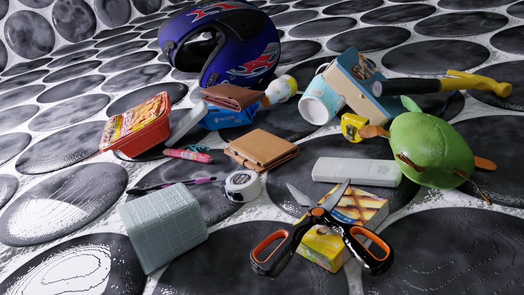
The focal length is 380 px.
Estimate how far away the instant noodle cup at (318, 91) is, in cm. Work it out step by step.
Endpoints: (330, 63), (301, 115)
Actual size ≈ 13.5 cm
Apparent size = sqrt((330 - 301)^2 + (115 - 63)^2) = 60 px
Depth = focal length * actual size / apparent size = 380 * 13.5 / 60 = 85.5 cm
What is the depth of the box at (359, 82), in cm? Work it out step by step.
Endpoints: (335, 58), (394, 118)
Actual size ≈ 17.4 cm
Apparent size = sqrt((394 - 335)^2 + (118 - 58)^2) = 84 px
Depth = focal length * actual size / apparent size = 380 * 17.4 / 84 = 78.7 cm
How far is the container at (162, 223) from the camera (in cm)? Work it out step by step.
Endpoints: (129, 240), (201, 209)
Actual size ≈ 12.2 cm
Apparent size = sqrt((201 - 129)^2 + (240 - 209)^2) = 78 px
Depth = focal length * actual size / apparent size = 380 * 12.2 / 78 = 59.4 cm
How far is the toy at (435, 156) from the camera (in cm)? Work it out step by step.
Endpoints: (393, 120), (491, 204)
Actual size ≈ 20.9 cm
Apparent size = sqrt((491 - 393)^2 + (204 - 120)^2) = 129 px
Depth = focal length * actual size / apparent size = 380 * 20.9 / 129 = 61.6 cm
